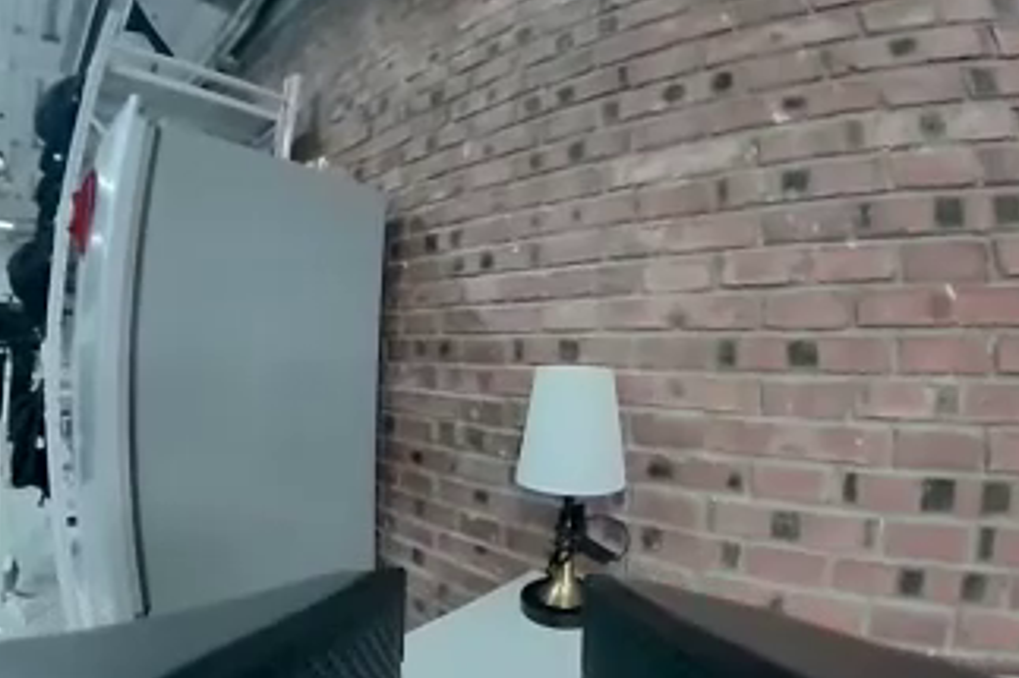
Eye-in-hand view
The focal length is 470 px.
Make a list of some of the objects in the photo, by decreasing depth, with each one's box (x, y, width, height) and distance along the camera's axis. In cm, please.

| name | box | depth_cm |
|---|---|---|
| white refrigerator | [50, 98, 335, 530] | 72.8 |
| white table lamp | [514, 366, 111, 262] | 61.5 |

